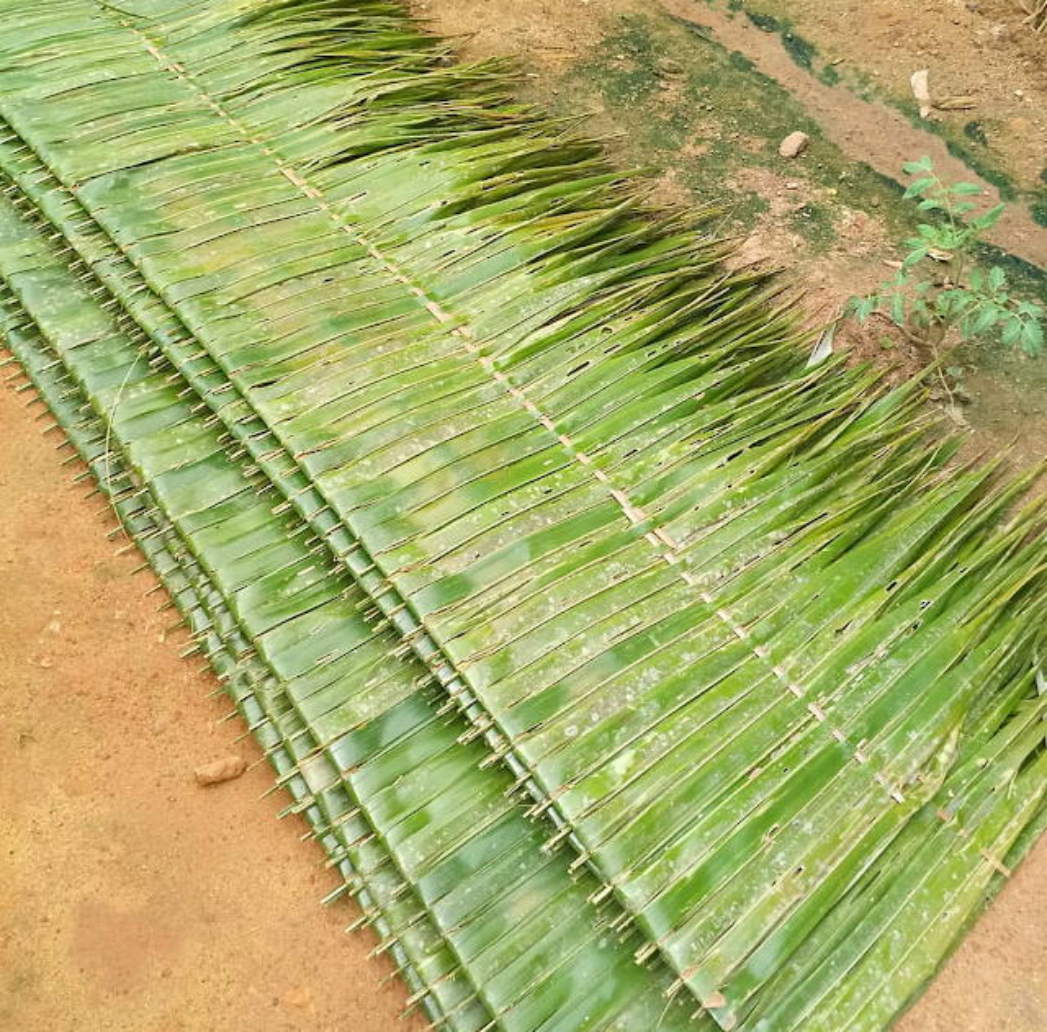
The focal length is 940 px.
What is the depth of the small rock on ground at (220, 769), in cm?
168.0
